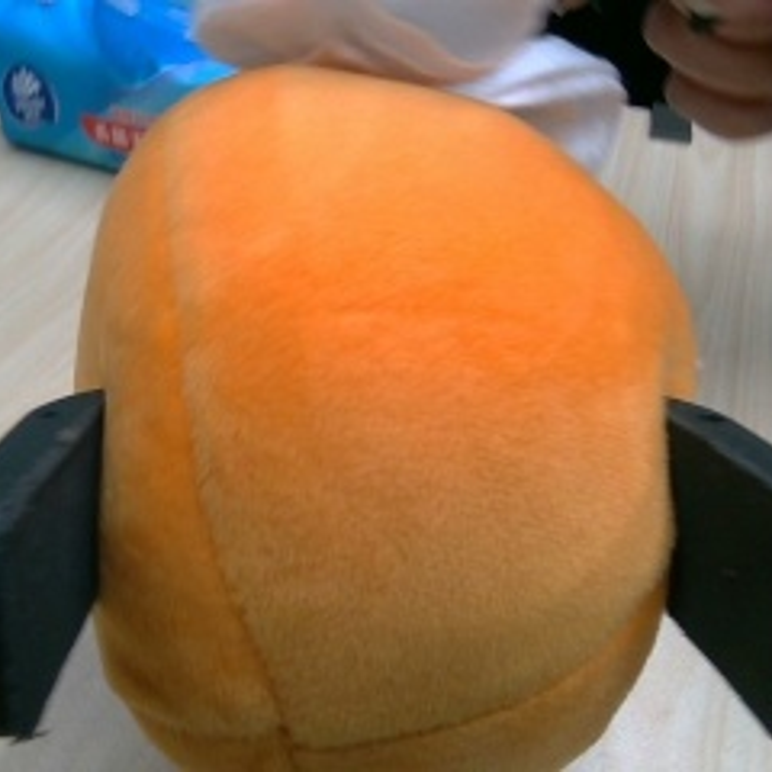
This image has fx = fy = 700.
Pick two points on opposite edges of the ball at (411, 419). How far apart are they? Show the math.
Real span ≈ 6.5 cm
Edges: (107, 419), (661, 419)
Apparent span = 661 − 107 = 554 px
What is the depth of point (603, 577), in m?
0.07
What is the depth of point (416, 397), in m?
0.07
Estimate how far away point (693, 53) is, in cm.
17.9
